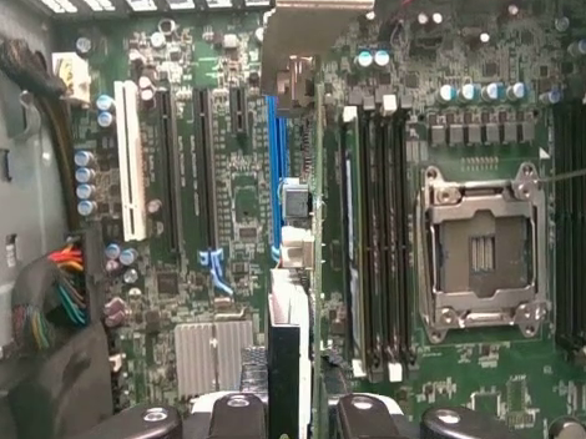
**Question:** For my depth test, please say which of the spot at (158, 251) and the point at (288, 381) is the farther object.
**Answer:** the spot at (158, 251)

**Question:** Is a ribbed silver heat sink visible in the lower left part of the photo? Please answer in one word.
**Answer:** Yes

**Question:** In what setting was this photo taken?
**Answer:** The photo was taken looking into an open computer case, with a green circuit board filling most of the view.

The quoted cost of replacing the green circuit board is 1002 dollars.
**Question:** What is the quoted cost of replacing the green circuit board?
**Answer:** The quoted replacement cost is 1002 dollars.

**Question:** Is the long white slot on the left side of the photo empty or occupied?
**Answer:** It is empty.

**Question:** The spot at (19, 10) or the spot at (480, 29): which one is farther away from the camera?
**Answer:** the spot at (480, 29)

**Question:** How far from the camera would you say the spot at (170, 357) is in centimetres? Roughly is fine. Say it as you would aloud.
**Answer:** twenty-eight centimetres

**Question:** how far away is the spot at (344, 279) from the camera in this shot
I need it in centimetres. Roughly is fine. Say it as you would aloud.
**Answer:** twenty-eight centimetres

